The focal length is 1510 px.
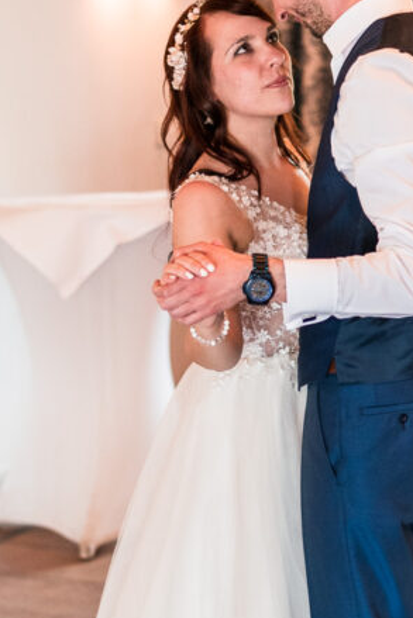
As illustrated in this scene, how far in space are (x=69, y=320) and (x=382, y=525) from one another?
2.56 m

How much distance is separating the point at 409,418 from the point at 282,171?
1.83 ft

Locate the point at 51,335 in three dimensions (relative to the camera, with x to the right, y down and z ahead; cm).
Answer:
(-47, 8, 465)

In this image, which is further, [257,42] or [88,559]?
[88,559]

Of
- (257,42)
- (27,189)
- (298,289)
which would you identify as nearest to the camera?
(298,289)

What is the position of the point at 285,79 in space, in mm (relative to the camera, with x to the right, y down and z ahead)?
(124, -360, 2381)

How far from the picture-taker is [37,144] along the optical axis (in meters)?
5.57

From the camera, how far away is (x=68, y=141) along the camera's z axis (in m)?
5.80

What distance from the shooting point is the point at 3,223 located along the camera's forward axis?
453 centimetres

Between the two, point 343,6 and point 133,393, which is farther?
point 133,393

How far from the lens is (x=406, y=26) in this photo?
2067mm

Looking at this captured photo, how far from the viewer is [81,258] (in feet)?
14.3

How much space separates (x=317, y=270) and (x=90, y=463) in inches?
108

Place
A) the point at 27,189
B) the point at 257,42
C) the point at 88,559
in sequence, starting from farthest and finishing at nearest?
1. the point at 27,189
2. the point at 88,559
3. the point at 257,42

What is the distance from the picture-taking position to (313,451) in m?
2.19

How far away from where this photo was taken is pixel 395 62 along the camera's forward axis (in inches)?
79.5

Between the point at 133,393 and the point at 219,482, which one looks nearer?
the point at 219,482

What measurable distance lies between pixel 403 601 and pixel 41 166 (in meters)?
3.68

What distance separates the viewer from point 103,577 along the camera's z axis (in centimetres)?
426

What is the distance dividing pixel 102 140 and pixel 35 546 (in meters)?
1.99

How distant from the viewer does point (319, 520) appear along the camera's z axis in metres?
2.18

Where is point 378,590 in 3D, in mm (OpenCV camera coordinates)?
(251, 412, 2172)

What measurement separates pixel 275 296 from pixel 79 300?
2594mm
